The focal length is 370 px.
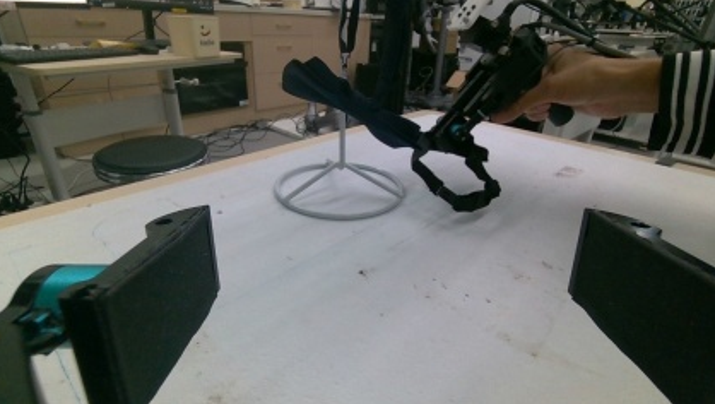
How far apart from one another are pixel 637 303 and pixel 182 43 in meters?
1.68

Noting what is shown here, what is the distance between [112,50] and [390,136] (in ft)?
4.89

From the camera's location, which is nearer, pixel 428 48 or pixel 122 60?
pixel 122 60

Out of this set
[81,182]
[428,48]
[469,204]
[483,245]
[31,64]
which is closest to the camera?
[483,245]

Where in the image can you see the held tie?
(351,103)

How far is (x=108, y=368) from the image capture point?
55 mm

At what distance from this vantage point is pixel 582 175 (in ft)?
1.55

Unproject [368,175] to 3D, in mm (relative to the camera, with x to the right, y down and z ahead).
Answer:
(12, -29, 411)

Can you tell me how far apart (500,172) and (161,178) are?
413 millimetres

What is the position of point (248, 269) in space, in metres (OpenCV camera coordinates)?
(-0.080, 0.050, 0.272)

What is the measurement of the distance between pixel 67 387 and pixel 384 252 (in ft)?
0.68

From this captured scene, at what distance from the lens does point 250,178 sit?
16.32 inches

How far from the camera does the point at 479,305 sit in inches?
9.77

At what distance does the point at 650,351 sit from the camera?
74 millimetres

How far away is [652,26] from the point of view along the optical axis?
159.0 cm

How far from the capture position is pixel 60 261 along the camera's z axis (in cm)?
27.0

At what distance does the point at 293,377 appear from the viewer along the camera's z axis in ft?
0.63

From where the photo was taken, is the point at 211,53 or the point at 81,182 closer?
the point at 211,53
